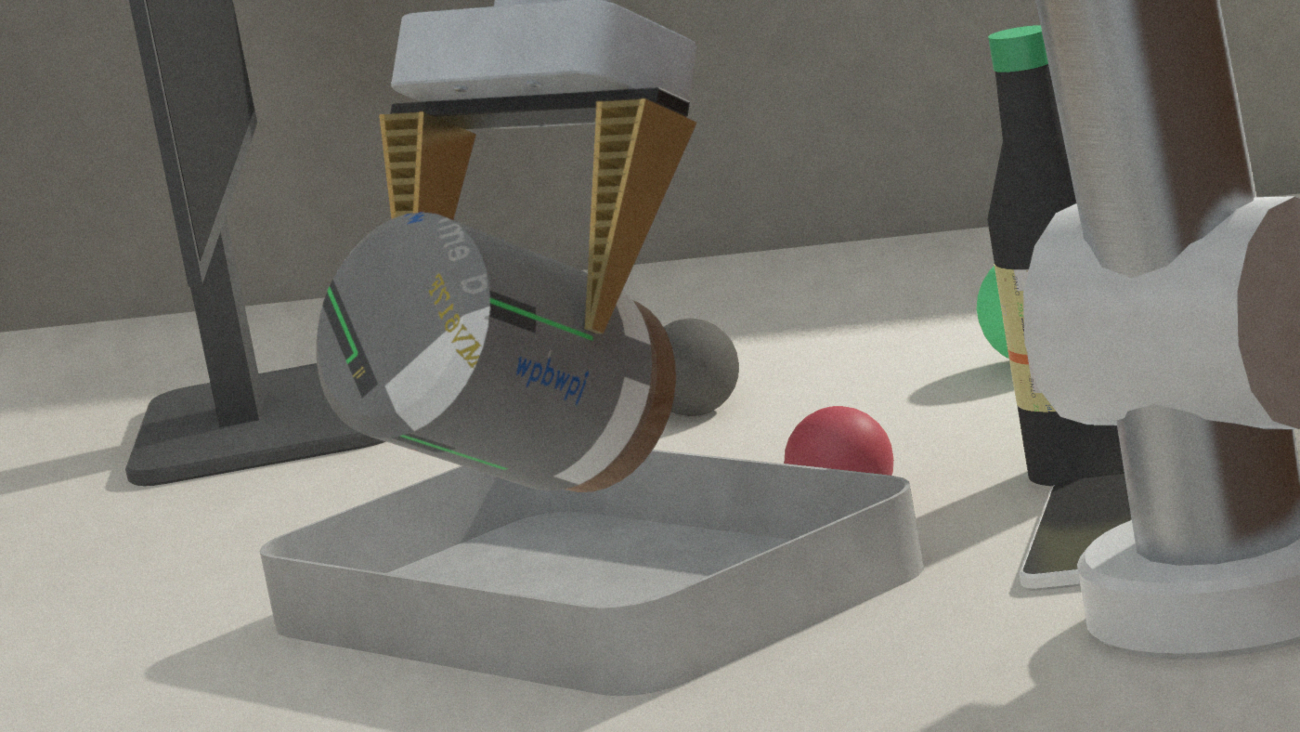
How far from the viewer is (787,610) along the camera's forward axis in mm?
1853

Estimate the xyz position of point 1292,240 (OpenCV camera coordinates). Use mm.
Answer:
(277, -54, 1704)

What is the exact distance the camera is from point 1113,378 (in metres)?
1.720

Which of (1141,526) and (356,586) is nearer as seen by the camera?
(1141,526)

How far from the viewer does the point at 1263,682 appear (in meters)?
1.674

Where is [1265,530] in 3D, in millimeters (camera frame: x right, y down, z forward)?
(269, 72, 1729)

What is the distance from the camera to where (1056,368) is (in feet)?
5.696

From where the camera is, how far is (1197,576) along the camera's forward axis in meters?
1.717

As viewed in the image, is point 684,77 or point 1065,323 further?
point 1065,323

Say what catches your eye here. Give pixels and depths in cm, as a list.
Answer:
- tray [596,564]: 202.1 cm
- jar [490,358]: 132.7 cm

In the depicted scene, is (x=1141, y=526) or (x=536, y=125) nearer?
(x=536, y=125)

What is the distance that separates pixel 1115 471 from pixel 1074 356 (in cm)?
30.1

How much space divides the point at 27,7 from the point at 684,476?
96.9 cm

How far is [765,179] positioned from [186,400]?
44.1 cm

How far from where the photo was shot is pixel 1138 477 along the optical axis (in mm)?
1741

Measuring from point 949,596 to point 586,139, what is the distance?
36.45 inches

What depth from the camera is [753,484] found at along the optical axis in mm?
2011

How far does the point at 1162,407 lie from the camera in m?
1.719
